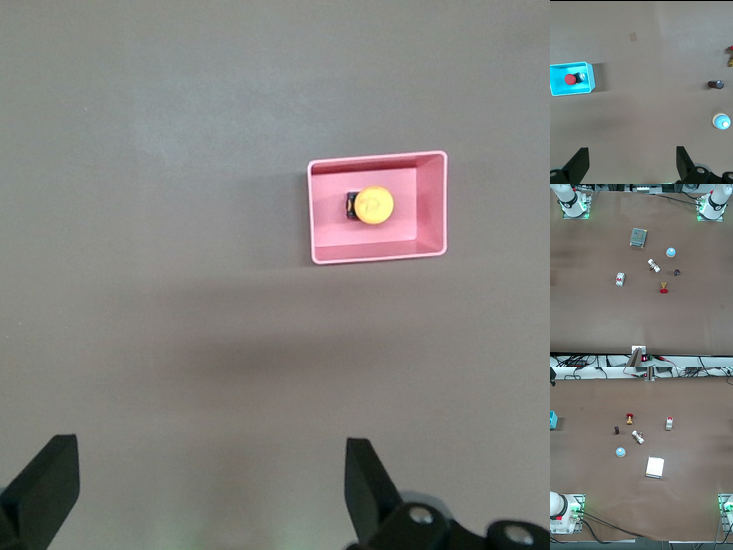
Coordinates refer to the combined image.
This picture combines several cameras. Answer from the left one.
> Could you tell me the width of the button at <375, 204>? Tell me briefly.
That'd be about 4.2 cm.
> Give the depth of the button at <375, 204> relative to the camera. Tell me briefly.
46.4 cm from the camera.
